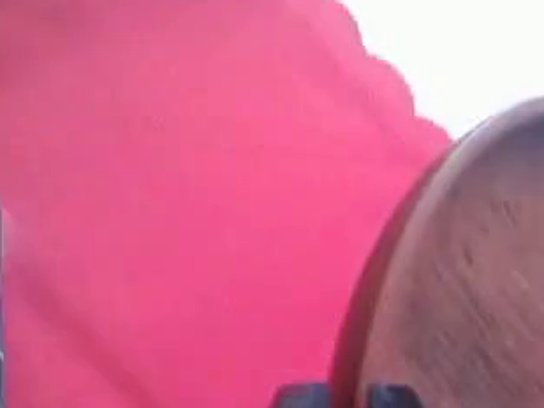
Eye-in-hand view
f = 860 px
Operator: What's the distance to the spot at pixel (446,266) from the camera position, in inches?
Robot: 5.9
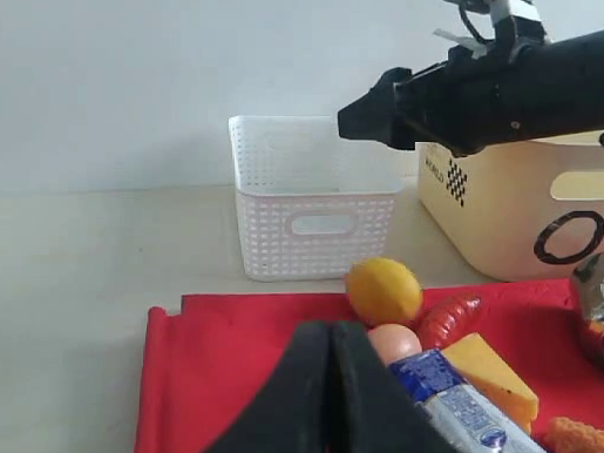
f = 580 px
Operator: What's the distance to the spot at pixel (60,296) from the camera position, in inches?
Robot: 19.3
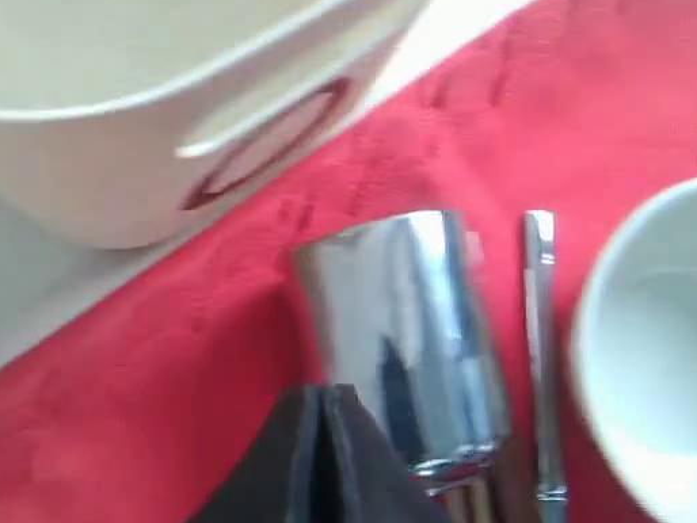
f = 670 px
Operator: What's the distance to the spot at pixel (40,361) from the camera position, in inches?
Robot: 9.0
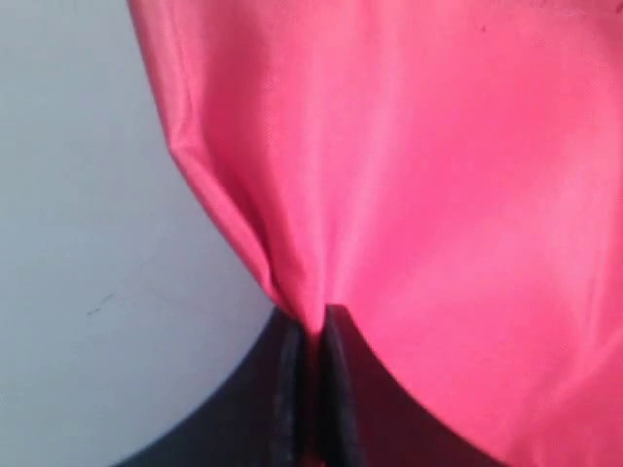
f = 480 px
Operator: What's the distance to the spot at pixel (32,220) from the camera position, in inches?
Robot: 10.2
